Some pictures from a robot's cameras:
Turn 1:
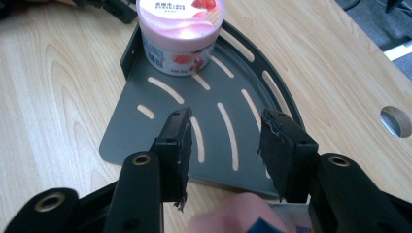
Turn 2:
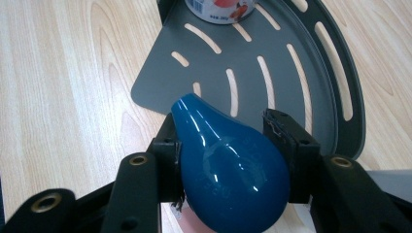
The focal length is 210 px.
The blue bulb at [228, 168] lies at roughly 7.1 centimetres from the camera.
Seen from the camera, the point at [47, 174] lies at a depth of 20.2 centimetres.
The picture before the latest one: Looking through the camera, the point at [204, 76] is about 28.5 centimetres away.
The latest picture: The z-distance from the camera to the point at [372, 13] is 26.8 centimetres.
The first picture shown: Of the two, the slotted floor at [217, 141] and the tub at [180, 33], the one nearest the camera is the tub.
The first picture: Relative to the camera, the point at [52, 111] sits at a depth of 23.7 centimetres.
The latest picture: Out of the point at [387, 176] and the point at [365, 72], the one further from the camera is the point at [365, 72].
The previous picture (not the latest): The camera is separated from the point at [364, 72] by 33.3 centimetres.
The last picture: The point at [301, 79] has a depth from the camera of 23.9 centimetres.
